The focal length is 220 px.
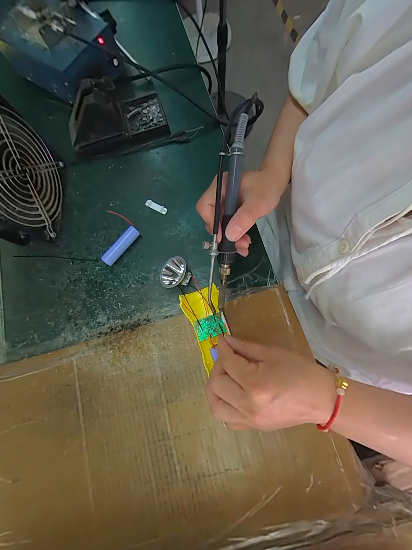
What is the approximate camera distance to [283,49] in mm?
1053

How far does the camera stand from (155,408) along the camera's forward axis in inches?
10.53

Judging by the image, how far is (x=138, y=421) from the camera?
26.4cm

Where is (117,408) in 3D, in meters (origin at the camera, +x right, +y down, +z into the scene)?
(-0.109, 0.166, 0.268)

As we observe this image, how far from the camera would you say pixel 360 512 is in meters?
0.229

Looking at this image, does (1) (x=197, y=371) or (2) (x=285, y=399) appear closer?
(2) (x=285, y=399)

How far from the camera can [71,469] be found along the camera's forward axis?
0.254 m

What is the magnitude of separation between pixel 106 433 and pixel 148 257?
0.746 ft

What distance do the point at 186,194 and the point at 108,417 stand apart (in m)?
0.325

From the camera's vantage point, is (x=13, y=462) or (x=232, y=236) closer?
(x=232, y=236)

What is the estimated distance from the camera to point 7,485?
0.247 metres

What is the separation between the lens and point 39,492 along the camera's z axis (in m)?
0.247

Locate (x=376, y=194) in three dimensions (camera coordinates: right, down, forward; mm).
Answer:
(138, -65, 175)

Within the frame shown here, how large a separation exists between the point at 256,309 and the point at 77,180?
0.336 m

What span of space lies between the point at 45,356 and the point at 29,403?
0.055 meters

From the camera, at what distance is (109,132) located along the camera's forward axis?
0.330 meters

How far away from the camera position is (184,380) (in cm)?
27.5

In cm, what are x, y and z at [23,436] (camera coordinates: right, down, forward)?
(-22.0, 19.4, 26.0)

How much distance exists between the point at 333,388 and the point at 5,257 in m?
0.436

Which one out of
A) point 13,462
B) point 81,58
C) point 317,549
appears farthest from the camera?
point 81,58

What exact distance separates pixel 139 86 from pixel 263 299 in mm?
416

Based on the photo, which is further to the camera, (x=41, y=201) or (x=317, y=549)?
(x=41, y=201)

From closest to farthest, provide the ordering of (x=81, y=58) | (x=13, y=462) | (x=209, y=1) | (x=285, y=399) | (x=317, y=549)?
1. (x=285, y=399)
2. (x=317, y=549)
3. (x=13, y=462)
4. (x=81, y=58)
5. (x=209, y=1)
